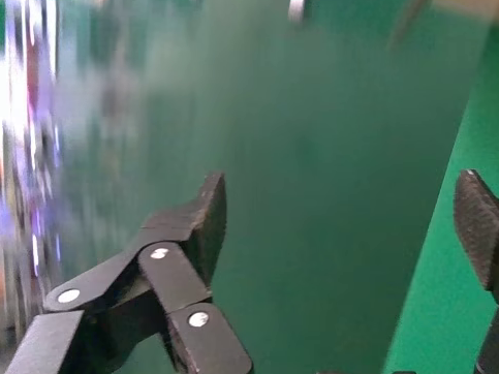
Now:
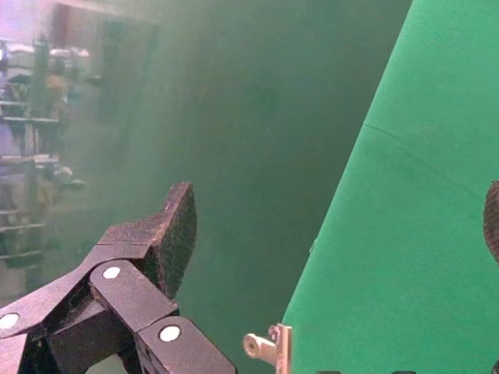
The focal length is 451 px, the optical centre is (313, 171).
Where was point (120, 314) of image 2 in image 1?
on the gripper
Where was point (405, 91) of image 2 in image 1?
[445, 245]
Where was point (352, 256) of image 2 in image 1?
out of view
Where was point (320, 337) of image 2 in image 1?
out of view
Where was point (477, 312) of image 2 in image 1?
out of view
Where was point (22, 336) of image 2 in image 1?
on the gripper
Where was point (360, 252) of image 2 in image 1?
out of view
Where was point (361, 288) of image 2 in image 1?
out of view
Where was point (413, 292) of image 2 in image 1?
out of view
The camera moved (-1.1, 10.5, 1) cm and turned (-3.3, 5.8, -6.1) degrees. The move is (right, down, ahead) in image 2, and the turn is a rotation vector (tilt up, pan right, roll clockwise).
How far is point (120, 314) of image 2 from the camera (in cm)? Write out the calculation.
Match in image 1: it moves with the camera, so can't triangulate
Depth ≈ 9.1 cm
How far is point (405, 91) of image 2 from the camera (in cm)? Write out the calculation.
Match in image 1: (445, 245)
Lens distortion: small
Corrected for the turn = (445, 245) rotated by (3.3, -5.8, 6.1) degrees = (389, 228)
Disparity in y = 228 - 91 = 137 px
Pixels from centre = 228 - 171 = 57 px
Depth = (focal length × move down - pixels from centre × move ahead) / disparity = (451 × 10.5 - 57 × 1) / 137 = (4735.5 - 57) / 137 = 4678.5 / 137 = 34.1 cm
